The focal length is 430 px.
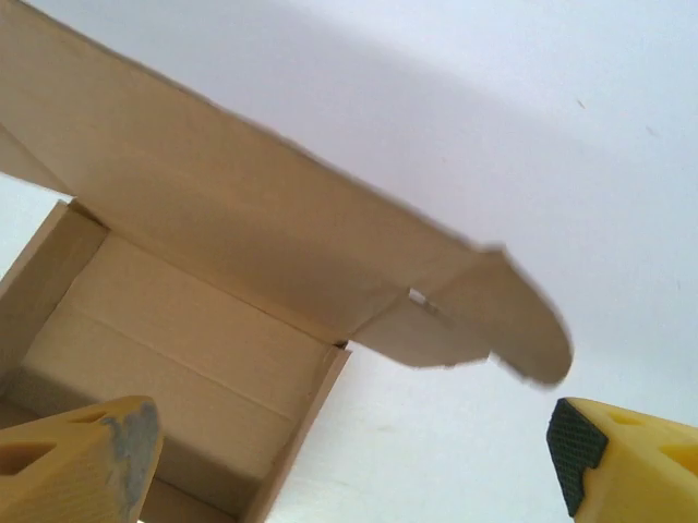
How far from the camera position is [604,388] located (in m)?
0.246

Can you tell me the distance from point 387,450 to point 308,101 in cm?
20.7

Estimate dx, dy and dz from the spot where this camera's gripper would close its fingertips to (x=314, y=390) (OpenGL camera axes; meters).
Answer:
(-0.021, -0.034, -0.136)

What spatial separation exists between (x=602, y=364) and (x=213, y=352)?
0.732 ft

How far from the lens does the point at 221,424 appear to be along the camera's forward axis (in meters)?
0.223

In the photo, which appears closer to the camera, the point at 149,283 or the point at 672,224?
the point at 149,283

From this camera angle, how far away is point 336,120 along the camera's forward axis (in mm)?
259

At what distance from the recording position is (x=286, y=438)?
0.224 meters

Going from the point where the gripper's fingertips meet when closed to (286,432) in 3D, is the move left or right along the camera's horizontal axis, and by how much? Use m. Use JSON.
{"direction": "left", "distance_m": 0.036}

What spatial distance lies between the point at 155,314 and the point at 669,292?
0.304m

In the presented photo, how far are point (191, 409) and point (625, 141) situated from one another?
0.311 meters

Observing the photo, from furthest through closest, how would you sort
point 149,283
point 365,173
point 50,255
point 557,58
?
point 557,58
point 365,173
point 149,283
point 50,255

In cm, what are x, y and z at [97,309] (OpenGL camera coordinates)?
(-13.6, -2.6, -22.6)

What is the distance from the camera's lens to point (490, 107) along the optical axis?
0.271 m

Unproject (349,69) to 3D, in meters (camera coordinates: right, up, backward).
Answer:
(-0.001, 0.120, -0.265)

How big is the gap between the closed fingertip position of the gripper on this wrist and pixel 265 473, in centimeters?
15.4

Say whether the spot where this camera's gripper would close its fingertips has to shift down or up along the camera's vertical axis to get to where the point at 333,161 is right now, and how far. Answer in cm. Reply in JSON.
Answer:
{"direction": "up", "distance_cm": 9.5}

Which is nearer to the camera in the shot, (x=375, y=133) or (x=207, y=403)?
(x=207, y=403)

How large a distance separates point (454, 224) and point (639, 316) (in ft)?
0.414

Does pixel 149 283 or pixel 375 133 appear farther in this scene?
pixel 375 133

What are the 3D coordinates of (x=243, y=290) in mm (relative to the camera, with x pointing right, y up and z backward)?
(-51, -14, -202)

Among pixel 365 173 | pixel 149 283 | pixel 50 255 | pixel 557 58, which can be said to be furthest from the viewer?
pixel 557 58

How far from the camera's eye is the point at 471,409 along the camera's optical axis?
0.776ft

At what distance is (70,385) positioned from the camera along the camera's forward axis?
218 millimetres

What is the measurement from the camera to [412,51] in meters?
0.272

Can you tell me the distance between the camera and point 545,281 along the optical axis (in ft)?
0.832

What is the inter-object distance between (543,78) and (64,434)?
30.9 centimetres
